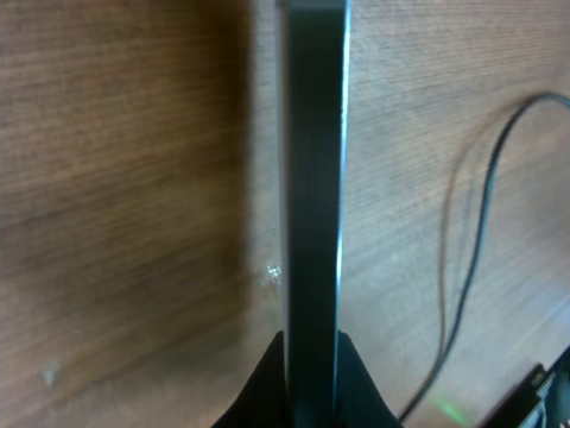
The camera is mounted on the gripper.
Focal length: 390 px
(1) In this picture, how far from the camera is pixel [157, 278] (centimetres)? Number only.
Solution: 12
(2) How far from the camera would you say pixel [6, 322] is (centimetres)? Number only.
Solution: 10
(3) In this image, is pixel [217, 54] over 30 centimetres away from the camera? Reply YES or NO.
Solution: NO
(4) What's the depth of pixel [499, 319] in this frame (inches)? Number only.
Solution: 13
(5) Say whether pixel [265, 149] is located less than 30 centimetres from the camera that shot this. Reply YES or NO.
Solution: YES
